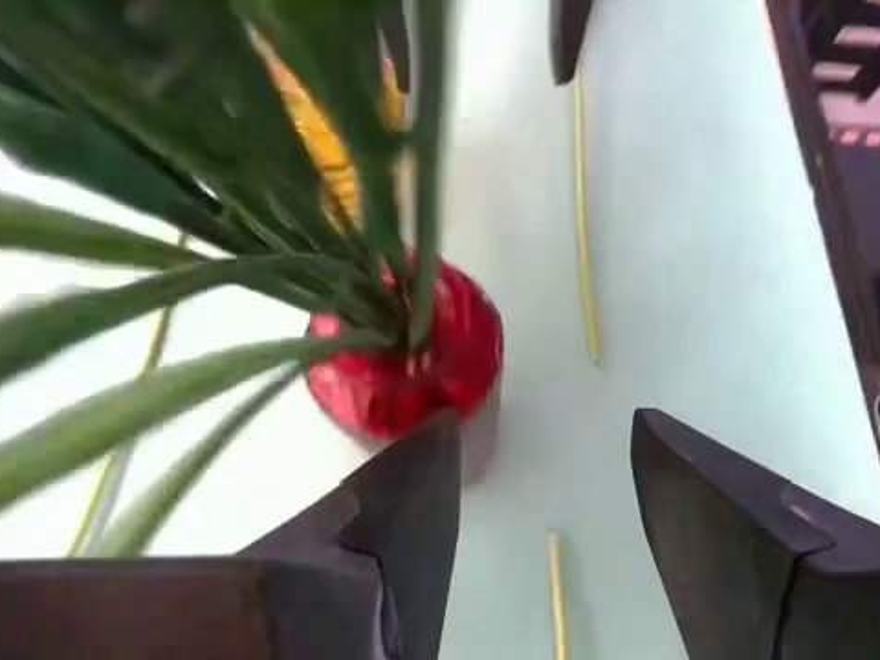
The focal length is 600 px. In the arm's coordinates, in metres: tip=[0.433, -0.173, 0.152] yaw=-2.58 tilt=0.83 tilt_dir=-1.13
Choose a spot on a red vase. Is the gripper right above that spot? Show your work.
Red vase: at (409, 365)
Going straight down, the gripper lands at: (473, 545)
Gap right in the picture: about -0.028 m
Gap up in the picture: about 0.026 m
Picture right, in the arm's axes = (cos(yaw), sin(yaw)) = (cos(-2.58), sin(-2.58)) = (-0.846, -0.533)
Picture up, in the arm's axes = (-sin(yaw), cos(yaw)) = (0.533, -0.846)
Move = gap right * picture right + gap up * picture up = -0.028 * (-0.846, -0.533) + 0.026 * (0.533, -0.846) = (0.038, -0.007) m
New position = tip + move = (0.433, -0.173) + (0.038, -0.007) = (0.471, -0.180) m
Distance to move = sqrt(0.038^2 + (-0.007)^2) = 0.039 m
Lined up (within 0.02 m)? 0.039 >= 0.02, so no
